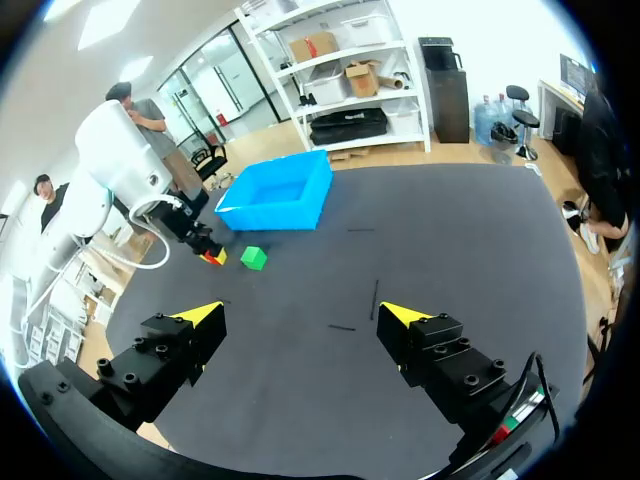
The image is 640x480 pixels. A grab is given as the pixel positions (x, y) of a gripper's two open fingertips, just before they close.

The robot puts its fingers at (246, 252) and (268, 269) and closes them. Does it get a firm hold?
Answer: No

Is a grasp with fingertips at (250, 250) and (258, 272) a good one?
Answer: No

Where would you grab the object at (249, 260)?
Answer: [[248, 277], [268, 246]]

